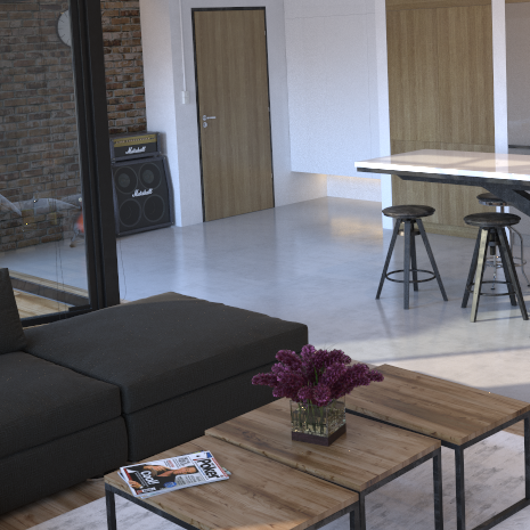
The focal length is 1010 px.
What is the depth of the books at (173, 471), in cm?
298.3
